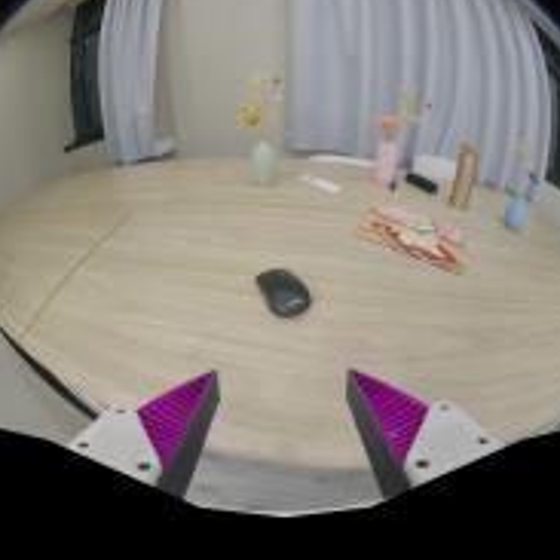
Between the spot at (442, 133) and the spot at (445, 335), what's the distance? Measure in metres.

1.313 m.

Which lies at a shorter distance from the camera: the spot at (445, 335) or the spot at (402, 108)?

The spot at (445, 335).

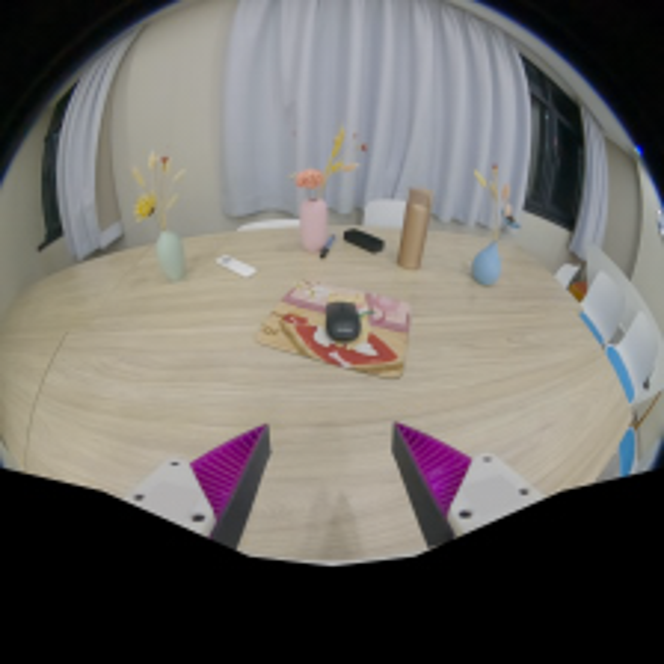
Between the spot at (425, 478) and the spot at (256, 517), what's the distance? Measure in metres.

0.238 m.

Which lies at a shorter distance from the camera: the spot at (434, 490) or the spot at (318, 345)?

The spot at (434, 490).

